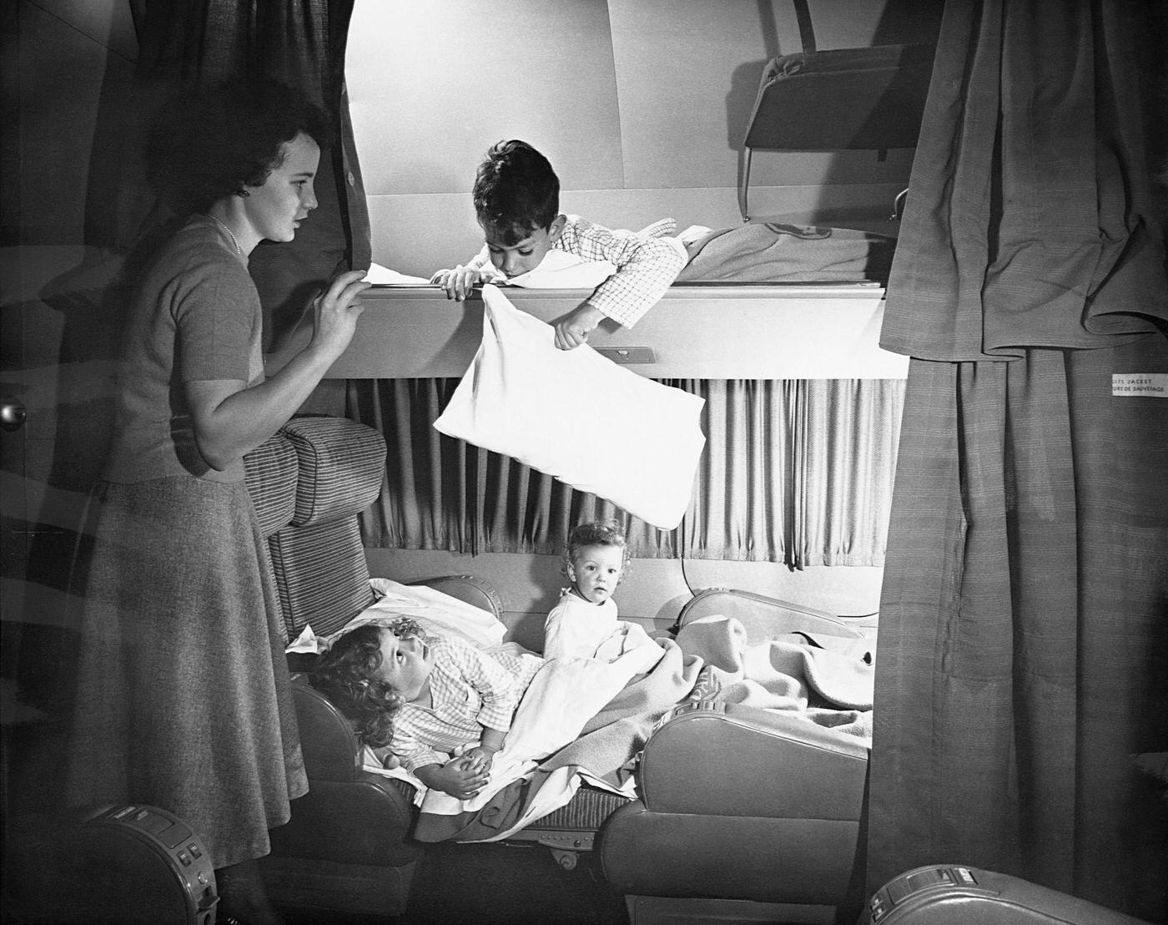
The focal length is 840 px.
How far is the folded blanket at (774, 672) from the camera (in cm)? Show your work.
Opposite edges: (674, 637), (873, 696)
Physical span ~ 37.5 cm
Apparent span = sqrt((873 - 674)**2 + (696 - 637)**2) = 208 px
Depth = focal length * physical span / apparent span = 840 * 37.5 / 208 = 151.4 cm
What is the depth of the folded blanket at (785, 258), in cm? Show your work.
Opposite edges: (689, 251), (894, 252)
Physical span ~ 33.8 cm
Apparent span = sqrt((894 - 689)**2 + (252 - 251)**2) = 205 px
Depth = focal length * physical span / apparent span = 840 * 33.8 / 205 = 138.5 cm
